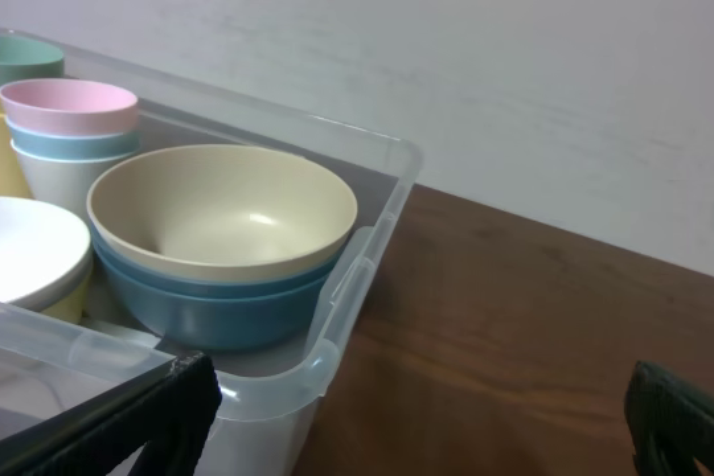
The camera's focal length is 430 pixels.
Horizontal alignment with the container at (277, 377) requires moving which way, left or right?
left
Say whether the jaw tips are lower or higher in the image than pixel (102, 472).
higher
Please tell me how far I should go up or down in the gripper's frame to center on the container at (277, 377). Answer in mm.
down 24 mm
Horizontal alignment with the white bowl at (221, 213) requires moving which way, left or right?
left
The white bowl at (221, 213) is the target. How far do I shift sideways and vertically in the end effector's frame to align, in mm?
left 166 mm, then down 61 mm
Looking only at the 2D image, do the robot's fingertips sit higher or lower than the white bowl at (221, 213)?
lower
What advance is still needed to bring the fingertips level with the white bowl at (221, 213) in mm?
around 264 mm
